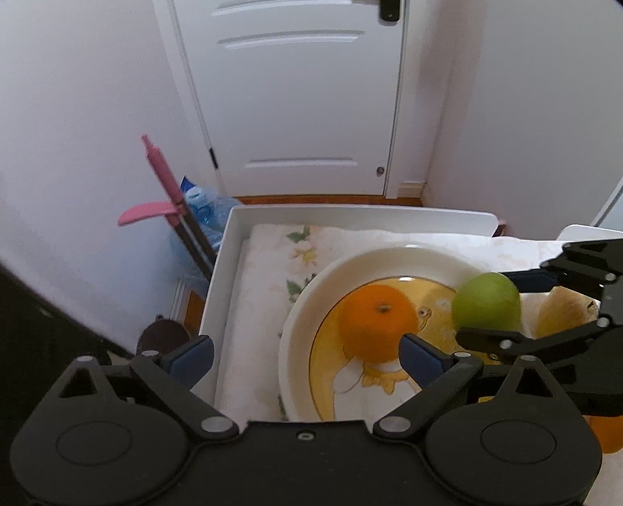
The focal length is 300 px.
### Does point (525, 281) fall at a range of less than 10 centimetres from the camera?
No

### How far into the scene is point (119, 325), counting from the camera? (Unit: centimetres) Say it as you would aloud.
Sixty-nine centimetres

### How far back from the lens is point (286, 376)? (Unit: centimetres) Say it as you would aloud.
Nineteen centimetres

### How far away does point (87, 167) sit from the point where this was shot? (Unit: centimetres) Say it as you would aloud.
Fifty-five centimetres

### Does point (399, 136) or point (106, 62) sit farther from the camera?
Point (399, 136)

### Estimate the distance that separates point (119, 325) and point (525, 281). (Unit: centimetres) Say it as you would aloud.
Eighty-seven centimetres

### Say whether point (316, 140) is located less than 300 centimetres from the camera that shot this.
Yes

